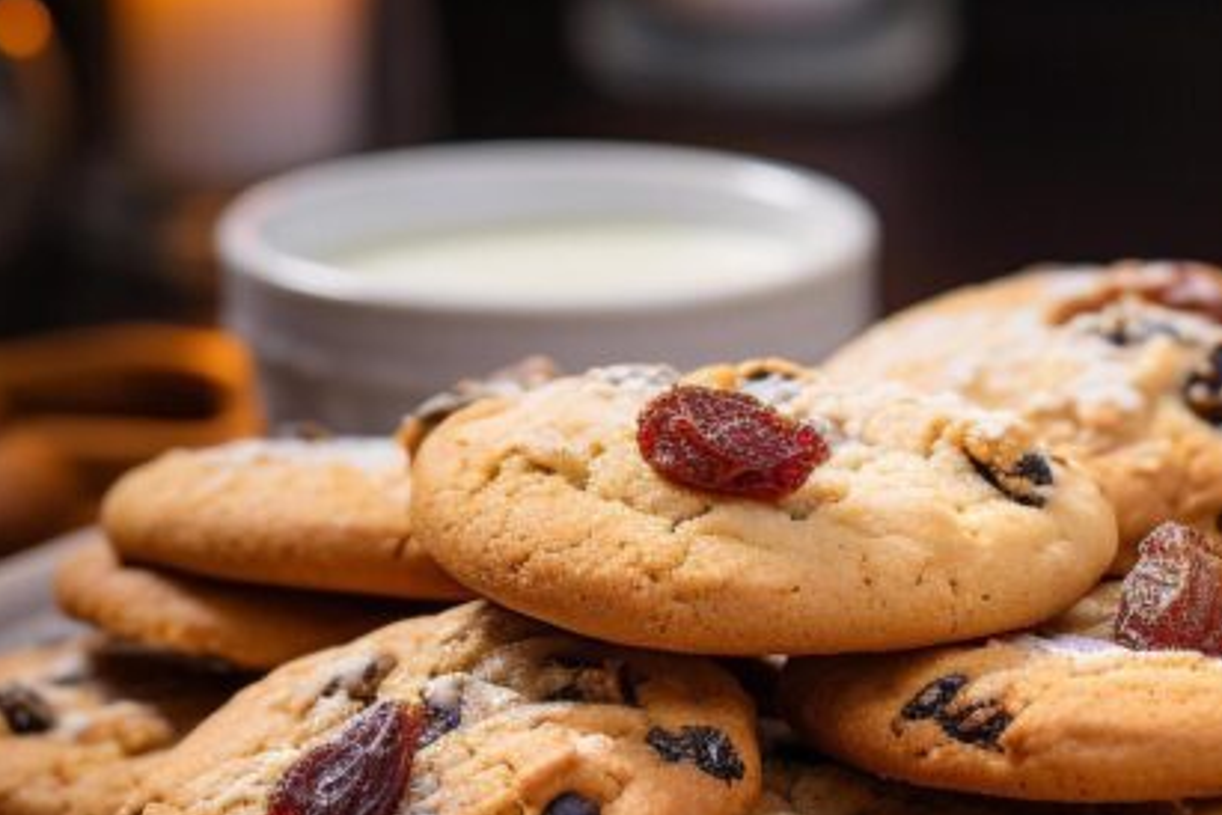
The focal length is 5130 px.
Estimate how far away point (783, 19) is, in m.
0.95
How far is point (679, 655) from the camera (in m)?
0.53
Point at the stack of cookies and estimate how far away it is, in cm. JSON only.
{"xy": [1199, 739], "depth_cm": 49.6}
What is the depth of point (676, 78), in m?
0.96
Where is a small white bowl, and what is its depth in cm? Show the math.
Location: (530, 269)
Edges: (221, 295), (872, 239)
Apparent span = √((872 − 221)² + (295 − 239)²) = 653 px
Real span ≈ 8.7 cm
Distance = focal length × real span / apparent span = 5130 × 8.7 / 653 = 68.3 cm
